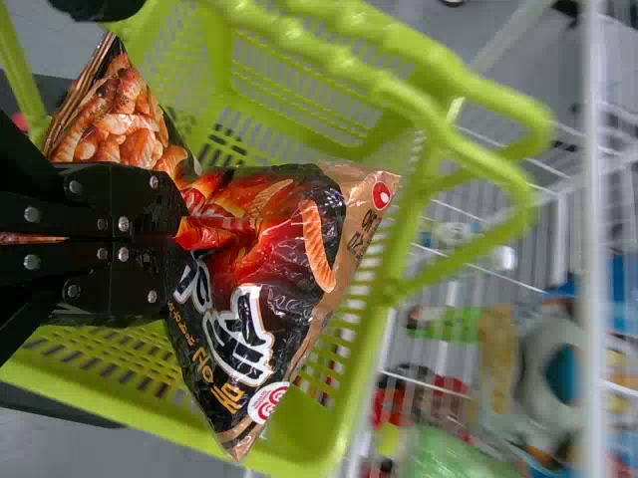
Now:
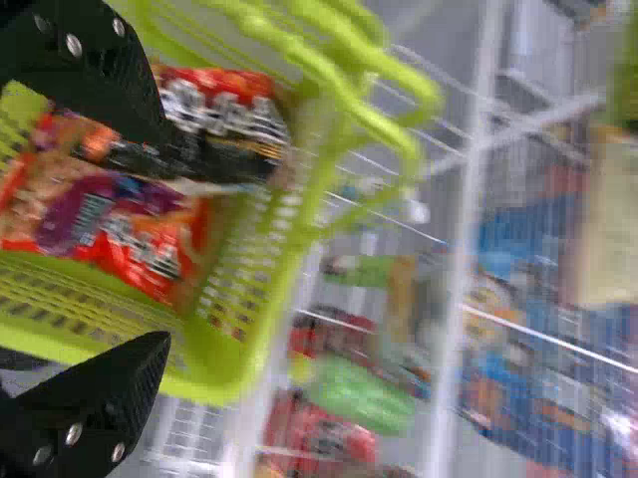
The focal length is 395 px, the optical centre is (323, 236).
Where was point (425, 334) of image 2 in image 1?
[534, 402]
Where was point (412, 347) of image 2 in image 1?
[522, 419]
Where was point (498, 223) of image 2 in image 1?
[615, 268]
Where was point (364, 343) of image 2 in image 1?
[456, 407]
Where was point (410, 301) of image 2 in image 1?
[511, 361]
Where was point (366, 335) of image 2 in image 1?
[459, 399]
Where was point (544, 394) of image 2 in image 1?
out of view
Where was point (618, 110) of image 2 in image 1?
out of view
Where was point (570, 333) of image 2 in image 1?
out of view
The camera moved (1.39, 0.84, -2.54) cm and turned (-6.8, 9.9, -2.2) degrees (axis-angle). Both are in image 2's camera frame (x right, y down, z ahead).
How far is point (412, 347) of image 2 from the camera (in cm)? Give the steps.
In image 1: (522, 419)
Lens distortion: small
With the camera's turn undone = (522, 419) rotated by (6.8, -9.9, 2.2) degrees = (430, 361)
Shift in x = 430 − 412 = 18 px
Pixels from centre = 430 − 323 = 107 px
Depth = (focal length × move right − pixels from centre × move ahead) / shift = (395 × 1.39 − 107 × (-2.54)) / 18 = (549.05 − (-271.78)) / 18 = 820.83 / 18 = 45.6 cm
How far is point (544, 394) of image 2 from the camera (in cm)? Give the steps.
In image 1: out of view, so can't triangulate
Depth by eye ≈ 35.7 cm
